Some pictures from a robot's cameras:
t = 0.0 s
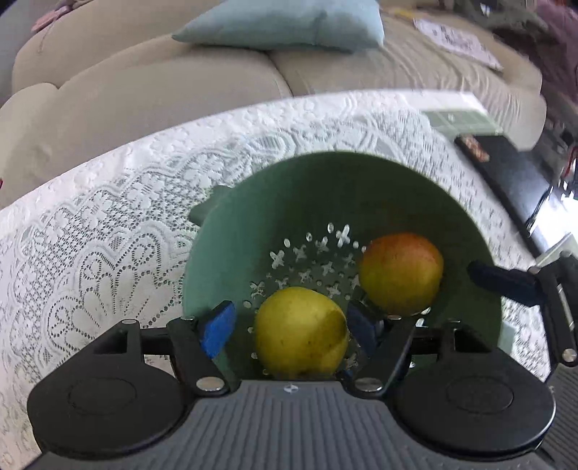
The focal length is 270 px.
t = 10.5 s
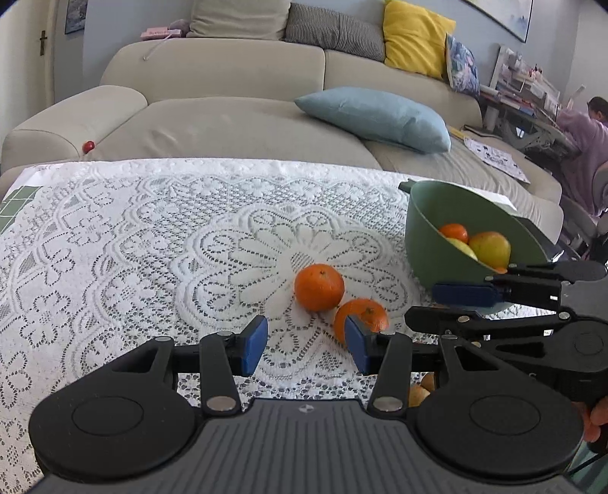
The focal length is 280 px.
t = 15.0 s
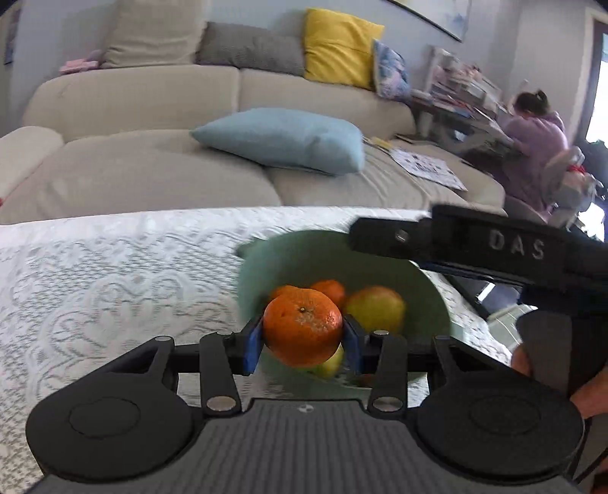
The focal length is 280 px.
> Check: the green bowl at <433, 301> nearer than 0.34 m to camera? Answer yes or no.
Yes
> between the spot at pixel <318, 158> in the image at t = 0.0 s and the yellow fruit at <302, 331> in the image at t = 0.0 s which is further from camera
The spot at pixel <318, 158> in the image at t = 0.0 s
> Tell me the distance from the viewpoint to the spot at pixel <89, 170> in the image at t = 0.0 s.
Approximately 0.307 m
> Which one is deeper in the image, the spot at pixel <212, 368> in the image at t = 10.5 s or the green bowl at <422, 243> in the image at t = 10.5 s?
The green bowl at <422, 243> in the image at t = 10.5 s
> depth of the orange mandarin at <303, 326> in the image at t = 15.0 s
Approximately 0.128 m
